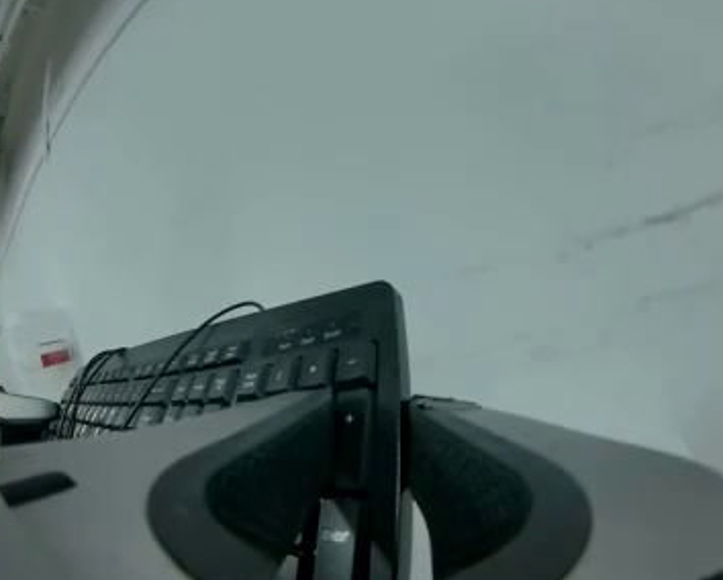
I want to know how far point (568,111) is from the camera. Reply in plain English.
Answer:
In this image, the depth of point (568,111) is roughly 31 cm.
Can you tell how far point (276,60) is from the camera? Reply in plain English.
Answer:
Point (276,60) lies at roughly 48 cm from the camera.
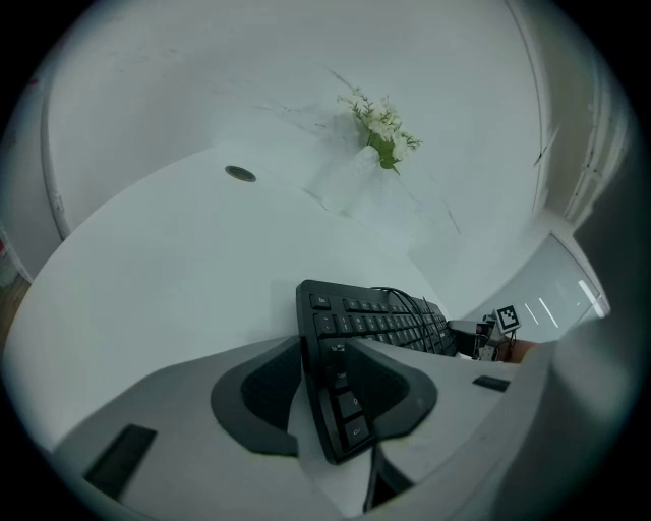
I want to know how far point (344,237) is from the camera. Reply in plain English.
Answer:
In this image, the depth of point (344,237) is roughly 36 cm.
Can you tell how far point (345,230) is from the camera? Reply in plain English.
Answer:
Point (345,230) lies at roughly 40 cm from the camera.
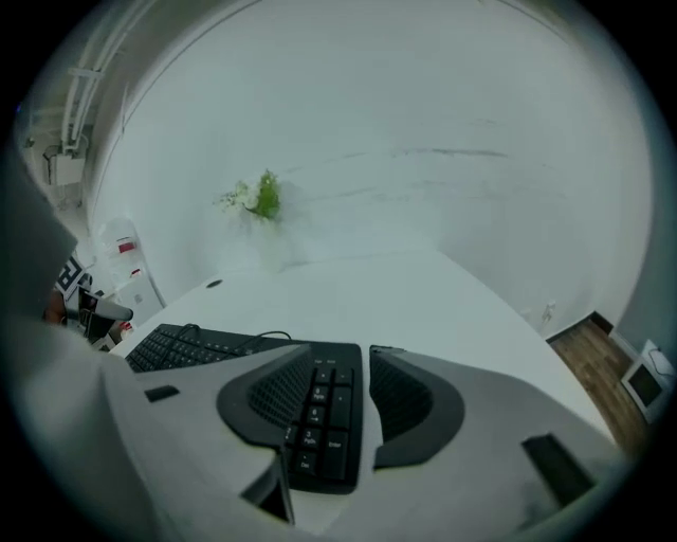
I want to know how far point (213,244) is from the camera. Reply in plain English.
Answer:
In this image, the depth of point (213,244) is roughly 59 cm.
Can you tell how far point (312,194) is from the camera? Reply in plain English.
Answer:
Point (312,194) lies at roughly 46 cm from the camera.
